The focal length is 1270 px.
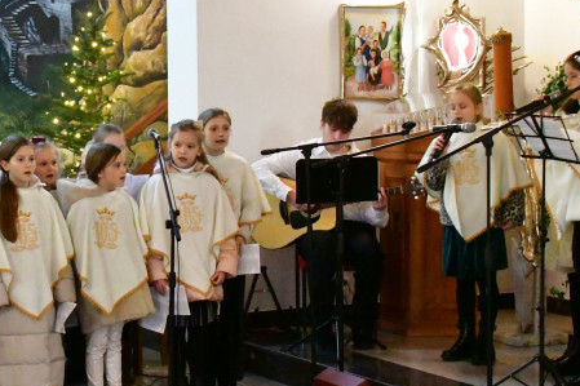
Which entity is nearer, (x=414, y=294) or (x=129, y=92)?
(x=414, y=294)

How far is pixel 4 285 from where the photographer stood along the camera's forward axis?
618 centimetres

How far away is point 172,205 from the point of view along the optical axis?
5749mm

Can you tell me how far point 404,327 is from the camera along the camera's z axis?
8.04 metres

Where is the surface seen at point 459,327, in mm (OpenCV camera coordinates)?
(1003, 802, 7673)

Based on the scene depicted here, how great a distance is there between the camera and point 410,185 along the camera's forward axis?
25.7 ft

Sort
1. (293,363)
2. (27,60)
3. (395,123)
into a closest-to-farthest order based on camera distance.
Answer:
(293,363)
(395,123)
(27,60)

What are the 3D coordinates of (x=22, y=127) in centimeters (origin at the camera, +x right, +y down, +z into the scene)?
(-251, -62, 1180)

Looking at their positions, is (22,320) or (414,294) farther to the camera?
(414,294)

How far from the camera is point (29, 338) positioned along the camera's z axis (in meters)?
6.25

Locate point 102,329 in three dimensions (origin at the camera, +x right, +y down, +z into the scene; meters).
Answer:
(-0.97, 0.71, 6.49)

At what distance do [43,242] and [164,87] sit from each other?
5.91 meters

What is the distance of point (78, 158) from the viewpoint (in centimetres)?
1119

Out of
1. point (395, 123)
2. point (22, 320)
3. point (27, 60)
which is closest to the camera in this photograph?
point (22, 320)

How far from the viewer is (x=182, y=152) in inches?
263

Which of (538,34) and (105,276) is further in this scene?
(538,34)

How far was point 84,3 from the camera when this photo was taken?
39.0 ft

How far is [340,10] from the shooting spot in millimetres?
8733

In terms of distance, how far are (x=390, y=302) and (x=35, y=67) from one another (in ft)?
16.7

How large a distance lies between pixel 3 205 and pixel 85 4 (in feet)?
19.8

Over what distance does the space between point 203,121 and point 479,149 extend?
155cm

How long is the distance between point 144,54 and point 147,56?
0.04 meters

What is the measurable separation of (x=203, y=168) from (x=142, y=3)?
5551 millimetres
